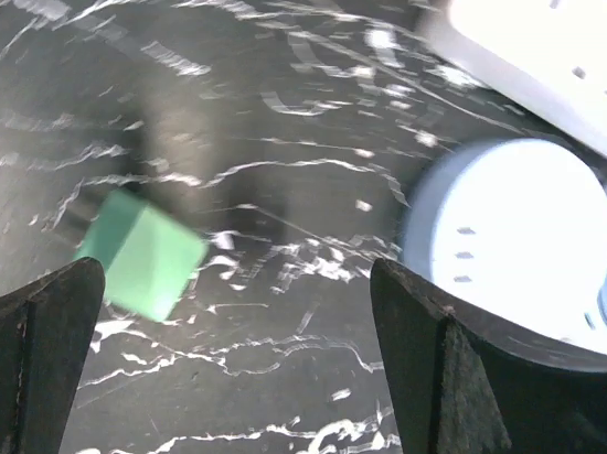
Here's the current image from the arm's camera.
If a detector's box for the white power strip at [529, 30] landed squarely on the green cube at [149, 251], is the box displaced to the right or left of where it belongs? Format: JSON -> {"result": "left"}
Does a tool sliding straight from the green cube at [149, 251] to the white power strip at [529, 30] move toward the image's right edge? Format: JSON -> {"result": "yes"}
